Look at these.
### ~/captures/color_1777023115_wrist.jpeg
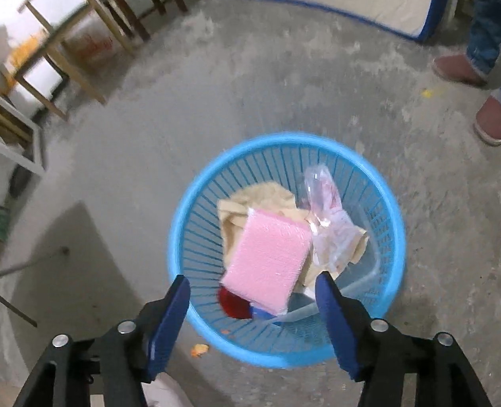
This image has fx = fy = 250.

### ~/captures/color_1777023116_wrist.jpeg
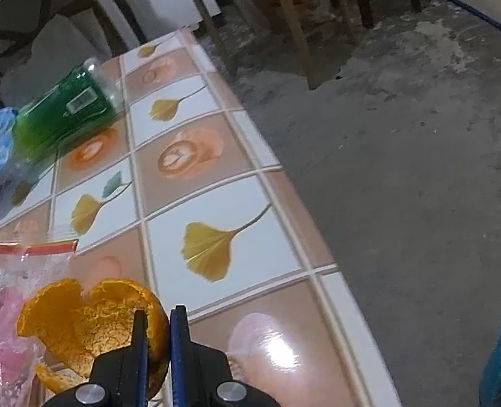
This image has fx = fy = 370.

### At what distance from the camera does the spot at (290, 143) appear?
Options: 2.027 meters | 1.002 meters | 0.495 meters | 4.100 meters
1.002 meters

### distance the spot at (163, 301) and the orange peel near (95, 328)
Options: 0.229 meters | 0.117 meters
0.117 meters

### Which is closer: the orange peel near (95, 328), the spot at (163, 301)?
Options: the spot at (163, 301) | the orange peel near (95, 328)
the orange peel near (95, 328)

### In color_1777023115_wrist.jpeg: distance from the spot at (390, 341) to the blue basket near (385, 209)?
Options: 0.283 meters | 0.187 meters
0.187 meters

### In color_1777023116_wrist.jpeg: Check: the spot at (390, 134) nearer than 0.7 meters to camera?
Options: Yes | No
No

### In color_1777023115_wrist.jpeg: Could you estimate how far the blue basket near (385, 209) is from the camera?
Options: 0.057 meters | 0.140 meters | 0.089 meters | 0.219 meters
0.219 meters

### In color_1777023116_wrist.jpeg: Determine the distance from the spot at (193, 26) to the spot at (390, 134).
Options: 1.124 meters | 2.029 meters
1.124 meters

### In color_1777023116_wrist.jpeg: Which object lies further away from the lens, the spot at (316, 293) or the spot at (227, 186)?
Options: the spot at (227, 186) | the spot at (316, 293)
the spot at (227, 186)

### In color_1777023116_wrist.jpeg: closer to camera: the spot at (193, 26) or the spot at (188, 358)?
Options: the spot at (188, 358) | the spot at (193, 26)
the spot at (188, 358)

